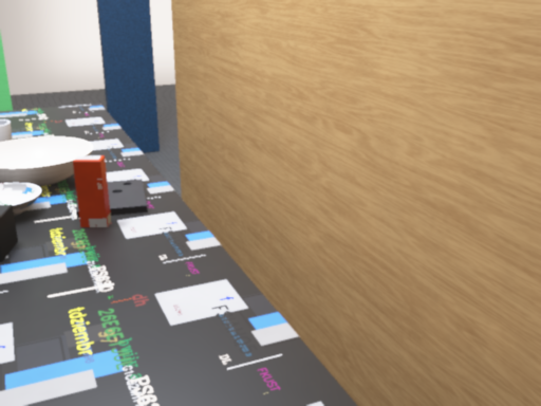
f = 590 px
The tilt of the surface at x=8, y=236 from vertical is 0 deg.
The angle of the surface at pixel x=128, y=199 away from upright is 90 deg.
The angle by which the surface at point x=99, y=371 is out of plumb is 90 deg.
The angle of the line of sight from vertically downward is 69 deg.
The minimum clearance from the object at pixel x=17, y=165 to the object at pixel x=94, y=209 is 4.9 in.
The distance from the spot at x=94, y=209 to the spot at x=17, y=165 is 11.7 in.
